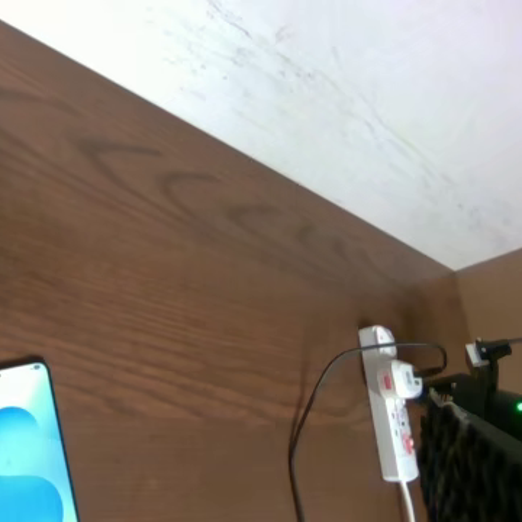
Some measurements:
- How far must I push the gripper forward so the fingertips line up with the phone (m)? Reply in plain English.
- 0.143 m along the approach axis.
- For alignment with the phone, how should the TCP move sideways and vertically in the tool frame (m)? Reply in plain English.
- Move 0.125 m left and 0.205 m down.
